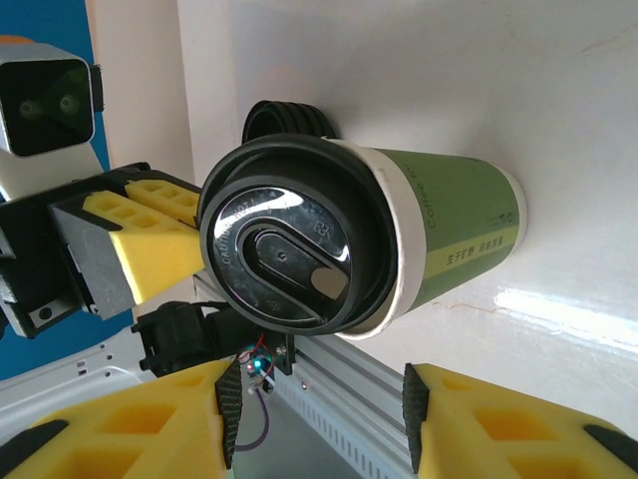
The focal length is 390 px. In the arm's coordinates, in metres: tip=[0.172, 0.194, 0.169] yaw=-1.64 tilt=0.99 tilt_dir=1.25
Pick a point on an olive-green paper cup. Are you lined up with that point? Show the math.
Olive-green paper cup: at (448, 231)
Going straight down, the gripper lands at: (609, 265)
Gap right in the image ~ -0.029 m
Gap up in the image ~ 0.021 m
Image right, in the arm's axes = (cos(yaw), sin(yaw)) = (cos(-1.64), sin(-1.64)) = (-0.069, -0.998)
Image up, in the arm's axes = (-sin(yaw), cos(yaw)) = (0.998, -0.069)
Move = gap right * image right + gap up * image up = -0.029 * (-0.069, -0.998) + 0.021 * (0.998, -0.069) = (0.023, 0.027) m
Target = tip + move = (0.172, 0.194) + (0.023, 0.027) = (0.195, 0.221) m
Distance to move = sqrt(0.023**2 + 0.027**2) = 0.035 m
Lined up (within 0.02 m)? 0.035 >= 0.02, so no
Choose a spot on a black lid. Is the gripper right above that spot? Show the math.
Black lid: at (289, 248)
Going straight down, the gripper lands at: (609, 265)
Gap right in the image ~ -0.054 m
Gap up in the image ~ 0.016 m
Image right, in the arm's axes = (cos(yaw), sin(yaw)) = (cos(-1.64), sin(-1.64)) = (-0.069, -0.998)
Image up, in the arm's axes = (-sin(yaw), cos(yaw)) = (0.998, -0.069)
Move = gap right * image right + gap up * image up = -0.054 * (-0.069, -0.998) + 0.016 * (0.998, -0.069) = (0.020, 0.053) m
Target = tip + move = (0.172, 0.194) + (0.020, 0.053) = (0.192, 0.247) m
Distance to move = sqrt(0.020**2 + 0.053**2) = 0.057 m
Lined up (within 0.02 m)? 0.057 >= 0.02, so no
